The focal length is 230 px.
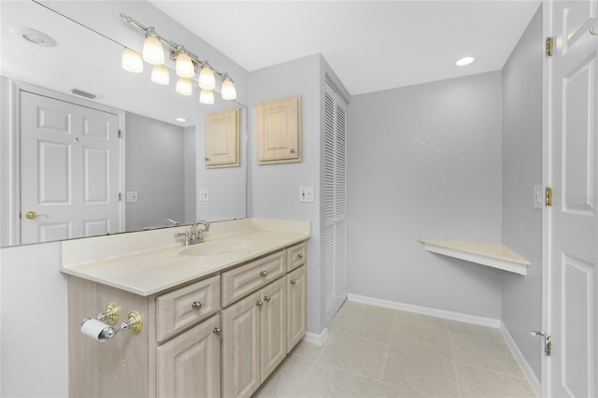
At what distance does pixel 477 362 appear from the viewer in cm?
165

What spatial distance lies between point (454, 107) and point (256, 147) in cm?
192

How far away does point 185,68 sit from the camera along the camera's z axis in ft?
4.80

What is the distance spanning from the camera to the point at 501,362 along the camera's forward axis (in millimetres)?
1638

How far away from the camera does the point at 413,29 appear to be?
1.58 m

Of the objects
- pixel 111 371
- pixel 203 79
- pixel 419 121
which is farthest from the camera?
pixel 419 121

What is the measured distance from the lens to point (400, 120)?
2406 millimetres

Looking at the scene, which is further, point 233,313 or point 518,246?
point 518,246

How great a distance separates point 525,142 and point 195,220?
7.69ft

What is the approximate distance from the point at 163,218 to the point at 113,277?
1.99ft

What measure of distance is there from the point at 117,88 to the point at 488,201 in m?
2.88

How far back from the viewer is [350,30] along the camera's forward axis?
5.23 ft

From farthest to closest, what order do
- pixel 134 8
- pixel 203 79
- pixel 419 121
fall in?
pixel 419 121 > pixel 203 79 > pixel 134 8

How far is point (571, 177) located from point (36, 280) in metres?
2.39

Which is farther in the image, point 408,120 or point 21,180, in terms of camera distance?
point 408,120

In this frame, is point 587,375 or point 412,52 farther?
point 412,52

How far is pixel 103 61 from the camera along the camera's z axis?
1.15m

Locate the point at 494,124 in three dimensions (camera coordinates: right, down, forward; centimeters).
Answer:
(176, -67, 206)

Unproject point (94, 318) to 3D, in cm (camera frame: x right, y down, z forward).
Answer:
(-85, 49, 95)

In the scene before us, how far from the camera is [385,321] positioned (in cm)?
219

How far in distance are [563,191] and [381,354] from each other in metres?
1.51

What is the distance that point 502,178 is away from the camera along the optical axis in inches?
80.2

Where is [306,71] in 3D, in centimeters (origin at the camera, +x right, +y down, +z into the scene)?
(6, -104, 187)
